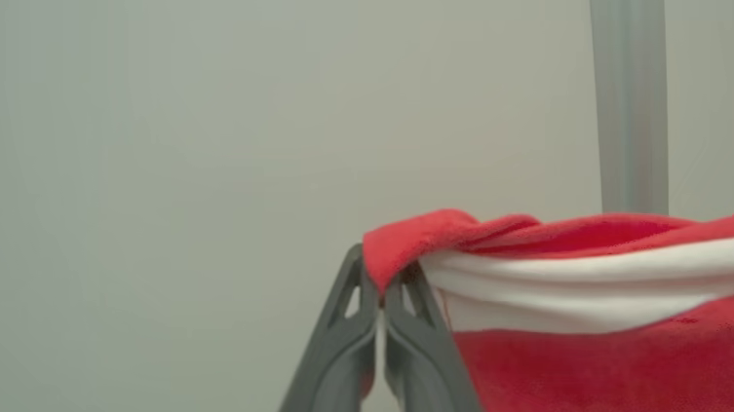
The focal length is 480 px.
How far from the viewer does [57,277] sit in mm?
375

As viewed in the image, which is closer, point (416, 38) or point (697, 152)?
point (416, 38)

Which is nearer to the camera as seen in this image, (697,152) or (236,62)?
(236,62)

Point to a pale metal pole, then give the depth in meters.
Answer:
[625,51], 0.423 meters

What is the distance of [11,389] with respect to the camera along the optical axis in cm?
38.6

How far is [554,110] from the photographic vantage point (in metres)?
0.422

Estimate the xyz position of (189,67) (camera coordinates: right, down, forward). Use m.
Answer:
(-0.135, -0.106, 0.363)

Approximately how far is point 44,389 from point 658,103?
602mm

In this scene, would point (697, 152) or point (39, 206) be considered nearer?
point (39, 206)

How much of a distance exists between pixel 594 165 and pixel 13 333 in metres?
0.527

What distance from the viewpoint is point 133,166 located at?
1.214 ft

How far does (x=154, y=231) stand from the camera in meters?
0.382

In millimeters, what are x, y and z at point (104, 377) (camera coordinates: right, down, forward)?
(-229, 150, 399)

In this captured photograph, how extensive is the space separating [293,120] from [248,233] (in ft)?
0.332

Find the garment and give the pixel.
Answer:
(709,401)

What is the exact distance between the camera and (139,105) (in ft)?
1.189

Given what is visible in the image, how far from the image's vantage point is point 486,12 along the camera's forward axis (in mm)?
393

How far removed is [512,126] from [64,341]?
42.5 cm

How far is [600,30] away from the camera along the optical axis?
42.0 cm
